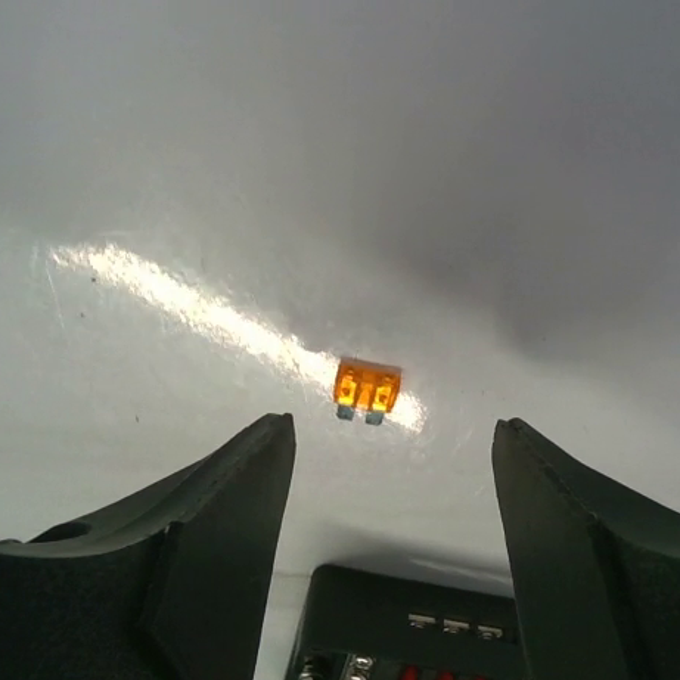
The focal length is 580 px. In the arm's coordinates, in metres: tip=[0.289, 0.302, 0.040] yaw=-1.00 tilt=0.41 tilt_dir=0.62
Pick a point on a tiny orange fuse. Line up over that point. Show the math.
Tiny orange fuse: pixel (365, 384)
Where the gripper would land: (386, 384)
Error right in the image ~ -0.007 m
Error up in the image ~ 0.001 m
Image right, in the arm's axes = (cos(yaw), sin(yaw)) = (cos(-1.00), sin(-1.00)) = (0.540, -0.841)
Image up, in the arm's axes = (-sin(yaw), cos(yaw)) = (0.841, 0.540)
Move = error right * image right + error up * image up = -0.007 * (0.540, -0.841) + 0.001 * (0.841, 0.540) = (-0.003, 0.006) m
Goal = tip + move = (0.289, 0.302) + (-0.003, 0.006) = (0.286, 0.308) m
Distance to move = sqrt((-0.003)**2 + 0.006**2) = 0.007 m
Lined up to begin with (within 0.02 m)? 0.007 < 0.02, so yes
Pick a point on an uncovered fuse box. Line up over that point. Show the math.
Uncovered fuse box: pixel (385, 642)
Where the gripper would land: (386, 384)
Error right in the image ~ -0.002 m
Error up in the image ~ -0.086 m
Image right, in the arm's axes = (cos(yaw), sin(yaw)) = (cos(-1.00), sin(-1.00)) = (0.540, -0.841)
Image up, in the arm's axes = (-sin(yaw), cos(yaw)) = (0.841, 0.540)
Move = error right * image right + error up * image up = -0.002 * (0.540, -0.841) + (-0.086) * (0.841, 0.540) = (-0.073, -0.045) m
Goal = tip + move = (0.289, 0.302) + (-0.073, -0.045) = (0.216, 0.257) m
Distance to move = sqrt((-0.073)**2 + (-0.045)**2) = 0.086 m
Lined up to begin with (within 0.02 m)? 0.086 >= 0.02, so no
